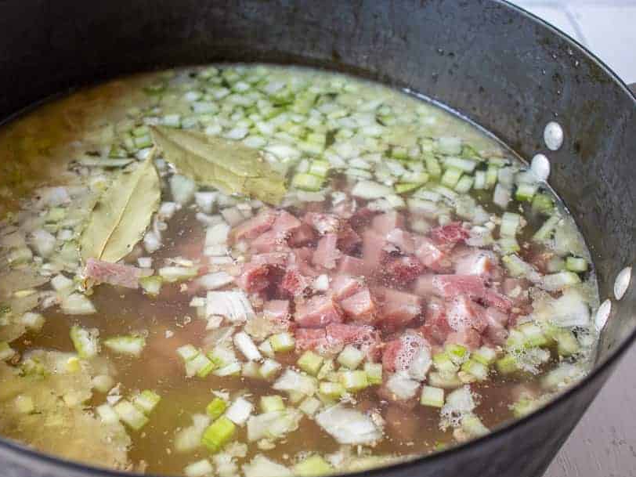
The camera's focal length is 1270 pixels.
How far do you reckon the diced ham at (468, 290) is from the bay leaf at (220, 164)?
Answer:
It's about 125mm.
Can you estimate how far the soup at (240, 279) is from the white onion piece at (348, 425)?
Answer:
My estimate is 78mm.
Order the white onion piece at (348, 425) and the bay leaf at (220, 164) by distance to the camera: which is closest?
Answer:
It's the white onion piece.
